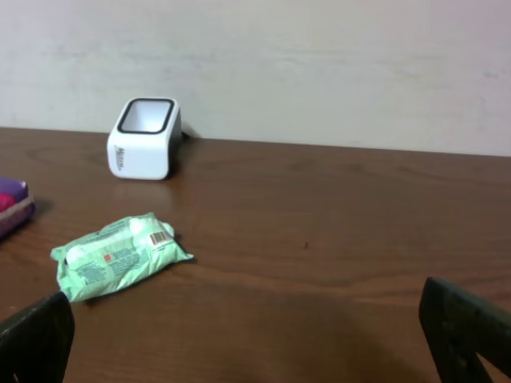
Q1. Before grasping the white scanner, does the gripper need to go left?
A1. yes

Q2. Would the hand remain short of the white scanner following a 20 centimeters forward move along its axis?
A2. yes

